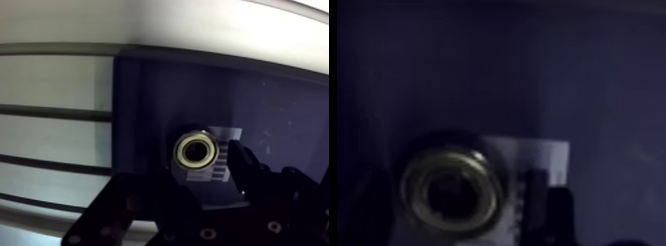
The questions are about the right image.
In camera coordinates, the spot at pixel column 394, row 205 has a depth of 194 millimeters.
The distance between the lens and the spot at pixel column 391, row 169 is 189 millimeters.
Taking depth into account, the spot at pixel column 438, row 193 and the bearing @ column 454, row 186 are 6 millimeters apart.
Straight-line distance, the spot at pixel column 391, row 169 to the spot at pixel column 394, row 205: 14 millimeters.
Seen from the camera, the bearing @ column 454, row 186 lies at a depth of 182 millimeters.
The range from the camera to the spot at pixel column 607, row 103 is 174 millimeters.
